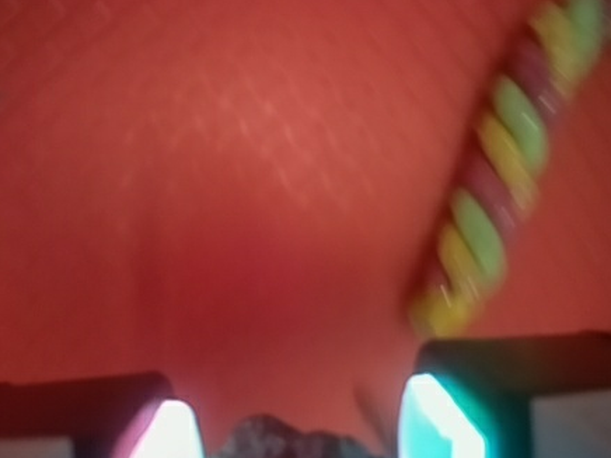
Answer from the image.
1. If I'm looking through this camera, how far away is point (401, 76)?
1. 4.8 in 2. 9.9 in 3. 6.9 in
1
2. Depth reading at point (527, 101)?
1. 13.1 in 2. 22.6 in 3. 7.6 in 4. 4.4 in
4
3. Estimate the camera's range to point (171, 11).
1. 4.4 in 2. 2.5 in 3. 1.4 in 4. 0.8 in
1
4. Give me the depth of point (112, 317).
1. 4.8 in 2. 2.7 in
1
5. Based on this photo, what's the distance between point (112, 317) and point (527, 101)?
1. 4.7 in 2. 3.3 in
1
